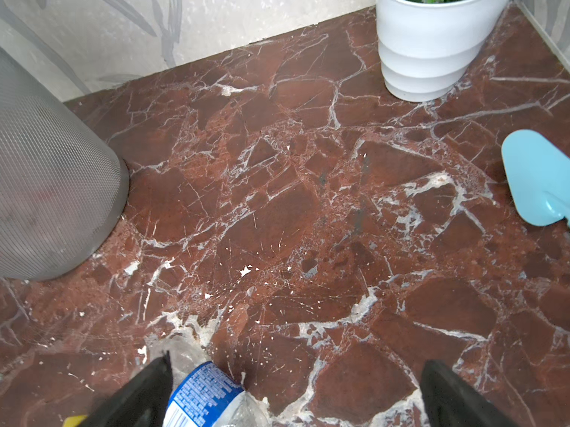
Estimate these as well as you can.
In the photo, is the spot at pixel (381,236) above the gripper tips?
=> yes
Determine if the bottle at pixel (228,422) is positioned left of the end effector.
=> yes
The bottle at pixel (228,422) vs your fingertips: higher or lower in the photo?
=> lower
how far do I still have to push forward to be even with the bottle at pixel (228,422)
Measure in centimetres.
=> 4.9
